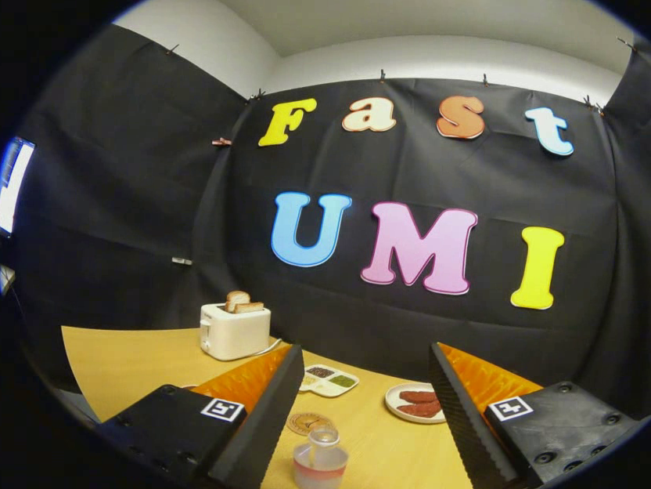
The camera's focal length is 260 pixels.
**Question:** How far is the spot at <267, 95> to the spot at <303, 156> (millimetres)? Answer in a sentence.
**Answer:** Going straight from the spot at <267, 95> to the spot at <303, 156> covers 754 mm.

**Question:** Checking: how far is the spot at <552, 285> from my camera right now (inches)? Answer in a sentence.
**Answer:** The camera is separated from the spot at <552, 285> by 20.8 in.

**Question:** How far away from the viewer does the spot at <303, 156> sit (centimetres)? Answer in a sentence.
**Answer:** Looking through the camera, the spot at <303, 156> is about 103.6 cm away.

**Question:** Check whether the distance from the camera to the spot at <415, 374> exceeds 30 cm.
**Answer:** yes

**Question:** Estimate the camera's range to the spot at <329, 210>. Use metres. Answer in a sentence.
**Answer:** Relative to the camera, the spot at <329, 210> sits at a depth of 0.912 m.

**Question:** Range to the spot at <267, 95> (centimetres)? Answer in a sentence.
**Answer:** From the viewpoint of this photo, the spot at <267, 95> is 132.3 cm away.

